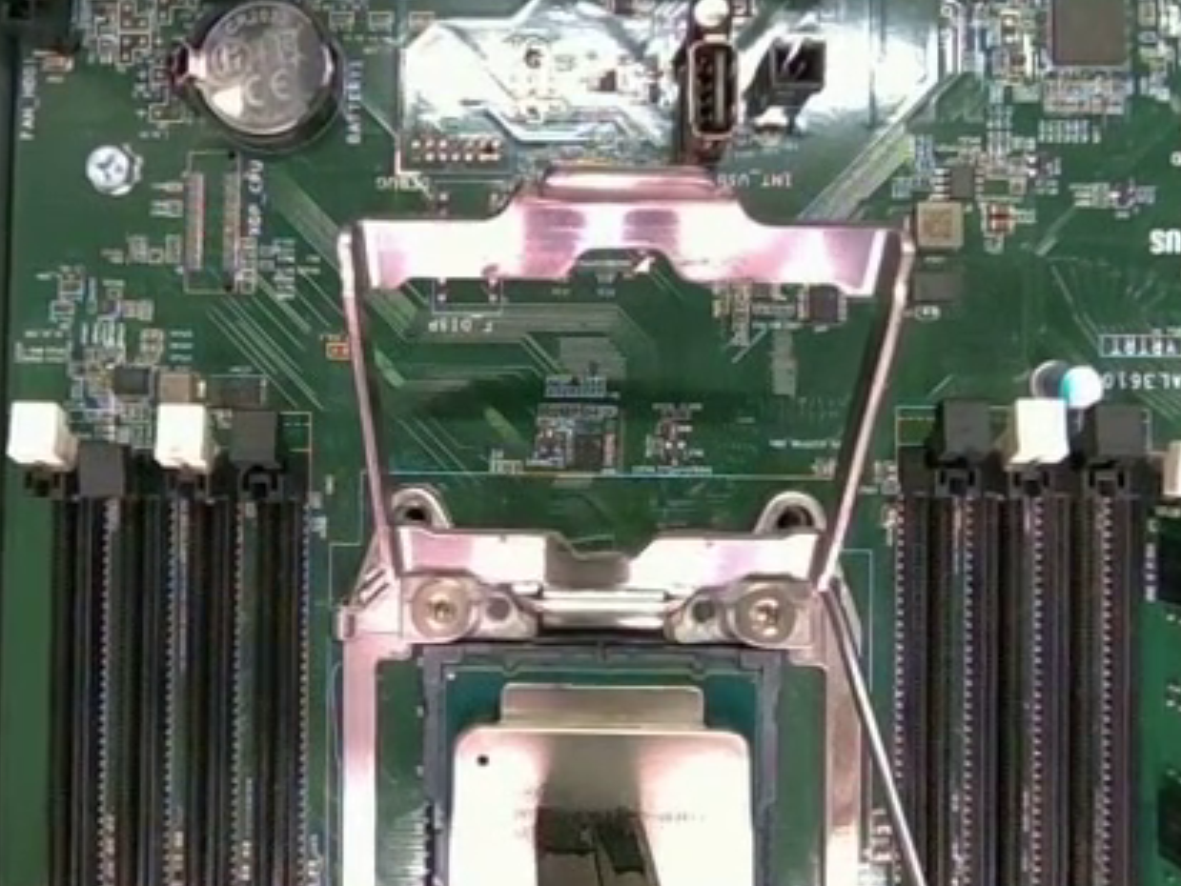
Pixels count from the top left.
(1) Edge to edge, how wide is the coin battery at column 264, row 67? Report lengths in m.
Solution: 0.023 m
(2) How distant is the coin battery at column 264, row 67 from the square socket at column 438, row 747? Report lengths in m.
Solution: 0.102 m
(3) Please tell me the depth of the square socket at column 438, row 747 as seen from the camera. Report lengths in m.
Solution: 0.162 m
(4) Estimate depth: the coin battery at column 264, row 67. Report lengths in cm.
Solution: 16.5 cm
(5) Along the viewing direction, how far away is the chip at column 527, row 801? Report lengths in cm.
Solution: 15.8 cm
